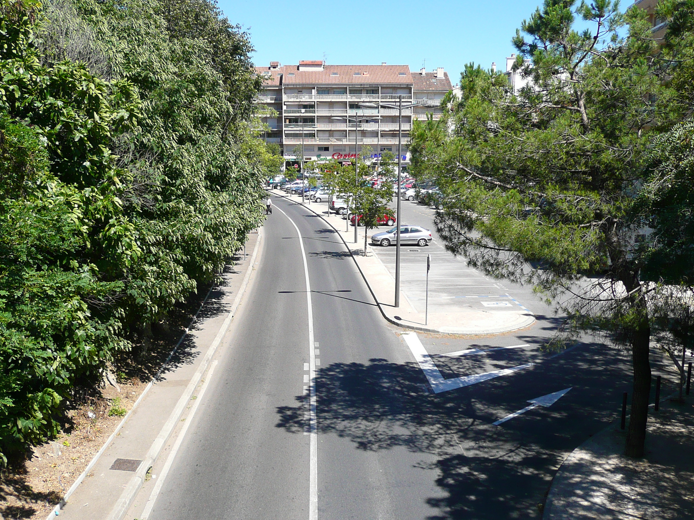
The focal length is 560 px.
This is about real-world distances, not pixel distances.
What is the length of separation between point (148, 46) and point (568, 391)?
577 inches

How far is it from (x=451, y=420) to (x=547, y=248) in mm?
5003

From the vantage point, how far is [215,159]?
15797 mm

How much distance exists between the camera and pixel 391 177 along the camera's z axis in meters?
35.2

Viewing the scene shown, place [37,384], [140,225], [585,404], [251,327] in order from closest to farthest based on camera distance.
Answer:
[37,384]
[140,225]
[585,404]
[251,327]

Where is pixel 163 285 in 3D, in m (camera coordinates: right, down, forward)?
(-3.85, 0.53, 11.41)

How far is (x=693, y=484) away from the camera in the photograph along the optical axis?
10.3 metres

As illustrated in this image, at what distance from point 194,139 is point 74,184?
7.39 m

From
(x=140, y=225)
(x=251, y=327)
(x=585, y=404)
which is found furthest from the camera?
(x=251, y=327)

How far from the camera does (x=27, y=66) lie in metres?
8.82

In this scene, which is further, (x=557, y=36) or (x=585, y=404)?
(x=585, y=404)

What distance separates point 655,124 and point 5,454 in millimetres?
13469

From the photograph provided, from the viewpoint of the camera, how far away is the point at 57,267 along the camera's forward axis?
828 centimetres

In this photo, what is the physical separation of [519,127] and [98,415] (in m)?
11.0

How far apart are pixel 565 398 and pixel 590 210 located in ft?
20.8

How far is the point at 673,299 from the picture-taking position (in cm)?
976

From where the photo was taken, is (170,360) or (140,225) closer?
(140,225)

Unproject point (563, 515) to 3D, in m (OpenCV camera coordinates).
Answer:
(3.46, 4.11, 9.16)

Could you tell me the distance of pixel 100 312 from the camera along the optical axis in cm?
1046

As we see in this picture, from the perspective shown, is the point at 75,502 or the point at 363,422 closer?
the point at 75,502

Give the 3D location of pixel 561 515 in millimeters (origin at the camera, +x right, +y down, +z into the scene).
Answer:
(3431, 4117, 9158)

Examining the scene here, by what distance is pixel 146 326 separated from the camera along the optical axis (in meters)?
14.9

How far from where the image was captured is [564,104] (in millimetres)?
11846
